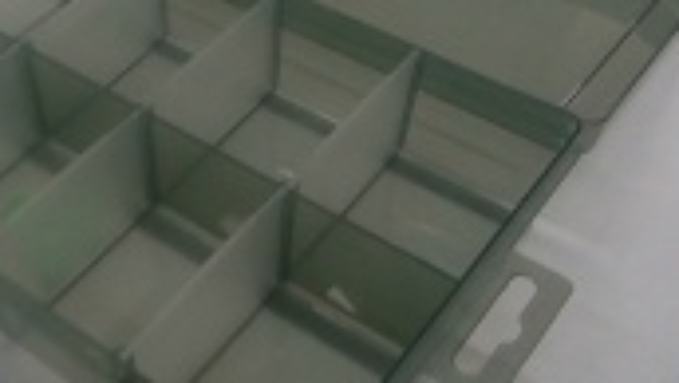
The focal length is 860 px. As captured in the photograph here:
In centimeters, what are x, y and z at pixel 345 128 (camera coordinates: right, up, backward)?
(0.0, 1.6, -23.4)

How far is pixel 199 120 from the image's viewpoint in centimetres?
26.2

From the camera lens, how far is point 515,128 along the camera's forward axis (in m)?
0.26

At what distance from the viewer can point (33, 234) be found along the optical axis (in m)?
0.21

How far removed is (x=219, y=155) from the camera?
0.23 metres

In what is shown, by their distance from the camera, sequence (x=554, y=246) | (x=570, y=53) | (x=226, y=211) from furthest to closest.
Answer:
(x=570, y=53) > (x=554, y=246) > (x=226, y=211)

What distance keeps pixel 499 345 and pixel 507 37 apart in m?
0.15

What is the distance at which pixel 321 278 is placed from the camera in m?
0.24

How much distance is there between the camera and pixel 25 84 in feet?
0.84

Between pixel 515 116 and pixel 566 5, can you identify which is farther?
pixel 566 5

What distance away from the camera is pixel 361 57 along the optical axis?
0.899 feet

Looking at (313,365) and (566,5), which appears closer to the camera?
(313,365)

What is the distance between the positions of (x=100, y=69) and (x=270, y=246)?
10.4cm

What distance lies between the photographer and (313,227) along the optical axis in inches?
8.74

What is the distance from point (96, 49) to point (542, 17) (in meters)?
0.16

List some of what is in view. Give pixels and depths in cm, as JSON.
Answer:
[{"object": "whole box", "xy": [195, 230], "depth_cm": 25.7}]

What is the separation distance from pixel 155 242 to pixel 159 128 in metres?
0.04

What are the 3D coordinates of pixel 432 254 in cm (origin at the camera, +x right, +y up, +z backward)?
(2.6, -1.9, -26.0)
